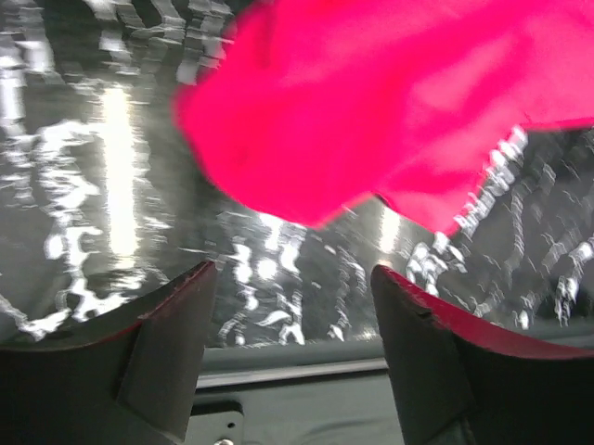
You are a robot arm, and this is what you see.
Farther one, the spot at (107, 119) or the spot at (137, 347)?
A) the spot at (137, 347)
B) the spot at (107, 119)

B)

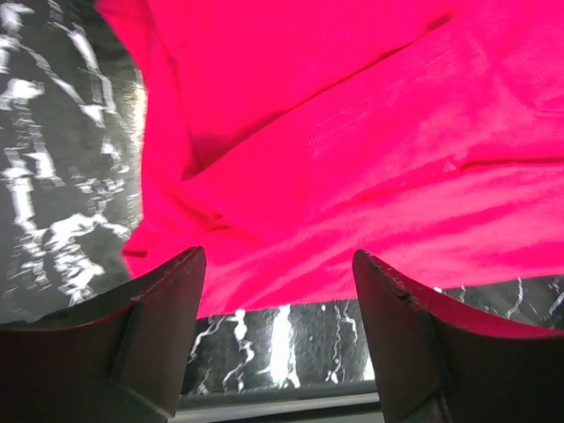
Farther one, the spot at (286, 109) or the spot at (300, 300)?
A) the spot at (286, 109)
B) the spot at (300, 300)

B)

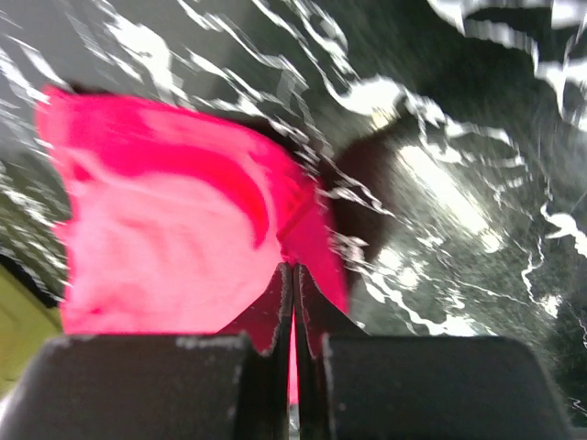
Farther one, the spot at (388, 165) or the spot at (44, 151)?
A) the spot at (388, 165)
B) the spot at (44, 151)

B)

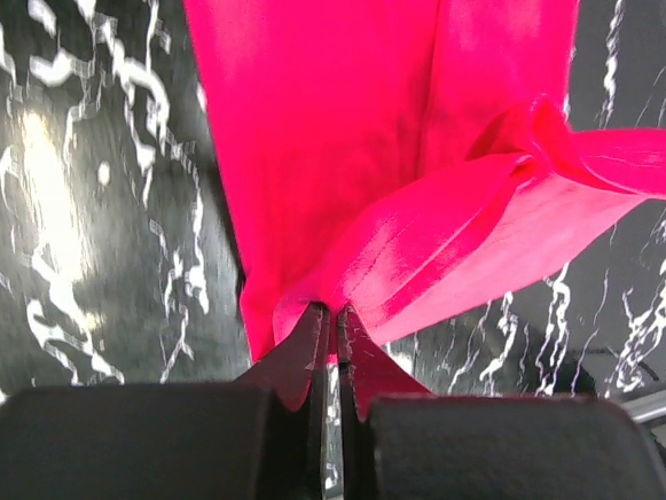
Farther one, the spot at (352, 139) or the spot at (164, 86)?
A) the spot at (164, 86)
B) the spot at (352, 139)

B)

